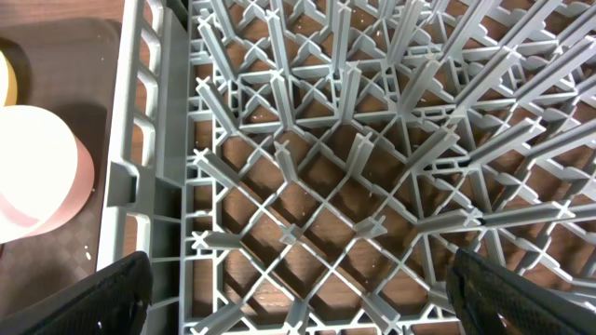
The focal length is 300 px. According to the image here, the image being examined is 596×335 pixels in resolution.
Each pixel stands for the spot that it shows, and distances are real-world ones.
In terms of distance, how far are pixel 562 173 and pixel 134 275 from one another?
1.060ft

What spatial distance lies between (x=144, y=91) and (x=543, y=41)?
0.397 meters

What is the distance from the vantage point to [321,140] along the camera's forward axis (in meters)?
0.270

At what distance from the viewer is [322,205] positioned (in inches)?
9.97

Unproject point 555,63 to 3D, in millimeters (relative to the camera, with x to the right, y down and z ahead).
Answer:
(197, -77, 226)

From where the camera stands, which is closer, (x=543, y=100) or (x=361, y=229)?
(x=361, y=229)

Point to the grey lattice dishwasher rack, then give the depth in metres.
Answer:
[307, 148], 0.284 metres

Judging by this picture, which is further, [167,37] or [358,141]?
[167,37]

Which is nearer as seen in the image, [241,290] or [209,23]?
[209,23]

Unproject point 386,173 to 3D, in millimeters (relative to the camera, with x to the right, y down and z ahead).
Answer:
(82, 7, 273)

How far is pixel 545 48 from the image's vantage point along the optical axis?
28.3cm

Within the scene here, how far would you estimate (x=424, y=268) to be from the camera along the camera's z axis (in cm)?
24.4

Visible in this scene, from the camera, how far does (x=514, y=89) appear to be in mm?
272

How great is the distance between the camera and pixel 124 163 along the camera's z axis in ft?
0.649

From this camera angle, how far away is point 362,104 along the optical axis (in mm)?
292

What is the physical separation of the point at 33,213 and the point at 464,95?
41.0 centimetres

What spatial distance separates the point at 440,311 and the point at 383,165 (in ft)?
0.410

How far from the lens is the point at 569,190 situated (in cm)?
25.4
